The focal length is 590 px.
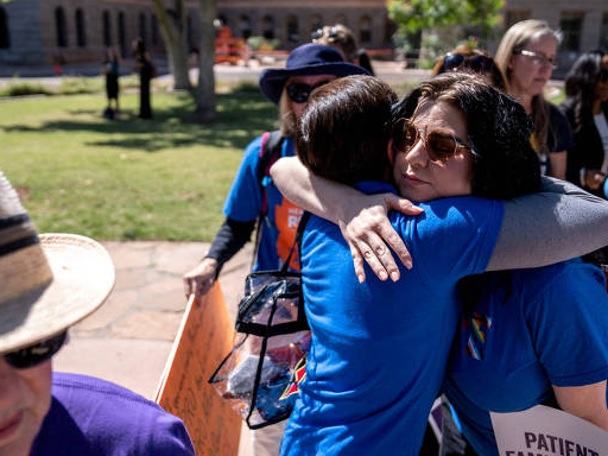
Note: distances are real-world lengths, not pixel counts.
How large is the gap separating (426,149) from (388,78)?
92.7 feet

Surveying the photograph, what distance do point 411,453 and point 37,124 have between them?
52.9 ft

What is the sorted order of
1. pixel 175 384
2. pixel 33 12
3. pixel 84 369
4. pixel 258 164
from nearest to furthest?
pixel 175 384 < pixel 258 164 < pixel 84 369 < pixel 33 12

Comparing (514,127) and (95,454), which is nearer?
(95,454)

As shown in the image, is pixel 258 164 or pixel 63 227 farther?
pixel 63 227

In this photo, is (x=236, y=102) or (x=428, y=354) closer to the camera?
(x=428, y=354)

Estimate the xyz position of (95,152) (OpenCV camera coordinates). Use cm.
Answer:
(-414, -149, 1178)

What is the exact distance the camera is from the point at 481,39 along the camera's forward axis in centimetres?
1540

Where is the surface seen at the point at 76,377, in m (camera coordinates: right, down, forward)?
(-0.51, 0.33, 1.31)

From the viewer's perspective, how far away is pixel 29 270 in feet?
3.28

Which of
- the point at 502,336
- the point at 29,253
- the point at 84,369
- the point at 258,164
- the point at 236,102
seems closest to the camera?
the point at 29,253

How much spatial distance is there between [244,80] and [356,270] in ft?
87.5

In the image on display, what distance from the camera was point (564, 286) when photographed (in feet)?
4.75

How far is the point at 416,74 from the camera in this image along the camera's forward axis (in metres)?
33.4

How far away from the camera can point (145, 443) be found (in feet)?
3.92

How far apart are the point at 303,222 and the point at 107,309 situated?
3.67m

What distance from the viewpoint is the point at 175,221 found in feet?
24.1

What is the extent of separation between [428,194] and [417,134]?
0.16 m

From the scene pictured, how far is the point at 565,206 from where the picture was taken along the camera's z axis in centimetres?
154

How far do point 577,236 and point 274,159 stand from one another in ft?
4.85

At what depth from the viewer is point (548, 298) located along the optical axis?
4.74 ft

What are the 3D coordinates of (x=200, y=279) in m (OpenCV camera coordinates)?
(-0.44, 0.22, 2.52)

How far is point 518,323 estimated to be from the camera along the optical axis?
149cm
